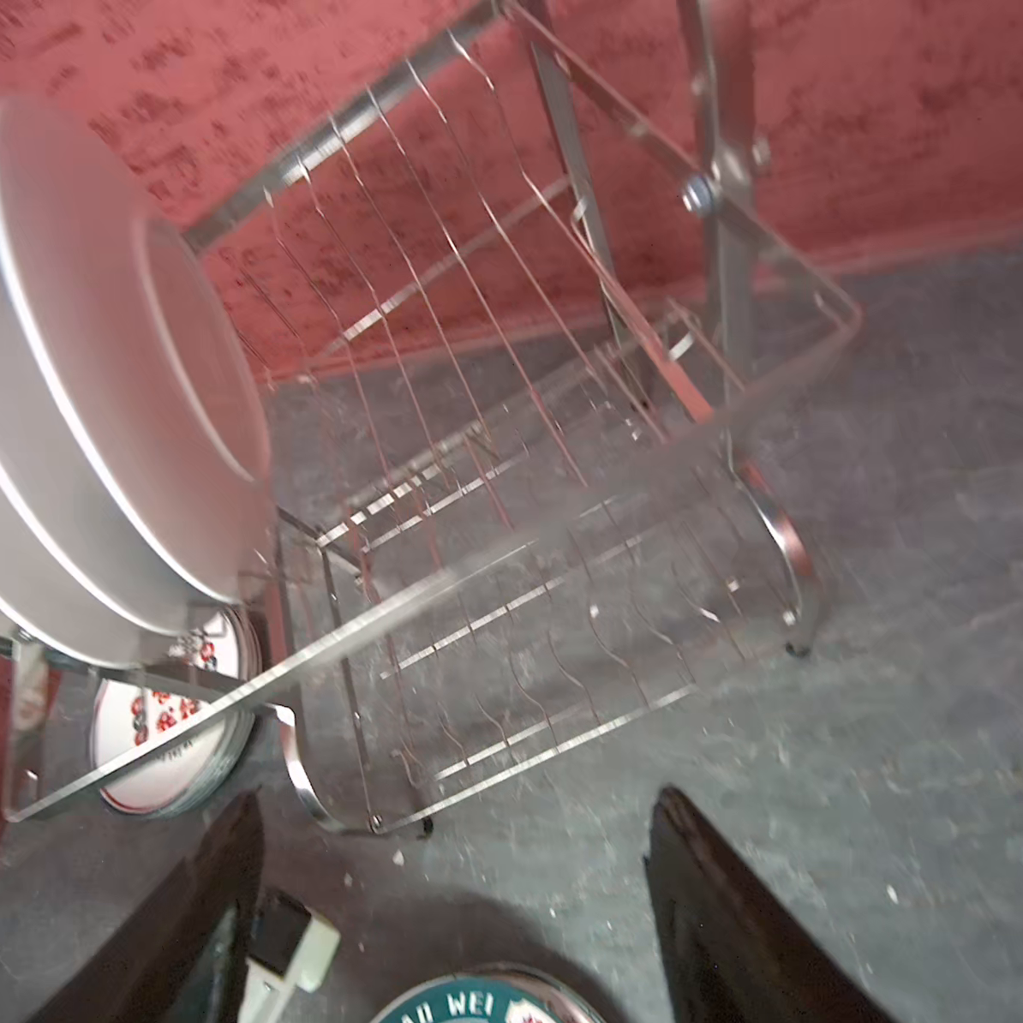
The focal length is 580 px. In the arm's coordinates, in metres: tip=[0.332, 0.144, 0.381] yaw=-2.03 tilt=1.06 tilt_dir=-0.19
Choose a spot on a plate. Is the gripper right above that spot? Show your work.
Plate: pixel (134, 340)
Going straight down, the gripper lands at: (690, 863)
Error right in the image ≈ -0.099 m
Error up in the image ≈ 0.126 m
Image right, in the arm's axes = (cos(yaw), sin(yaw)) = (cos(-2.03), sin(-2.03)) = (-0.443, -0.896)
Image up, in the arm's axes = (-sin(yaw), cos(yaw)) = (0.896, -0.443)
Move = error right * image right + error up * image up = -0.099 * (-0.443, -0.896) + 0.126 * (0.896, -0.443) = (0.157, 0.033) m
Goal = tip + move = (0.332, 0.144) + (0.157, 0.033) = (0.489, 0.177) m
Length of the move = sqrt(0.157^2 + 0.033^2) = 0.160 m
Lined up (within 0.02 m)? 0.160 >= 0.02, so no
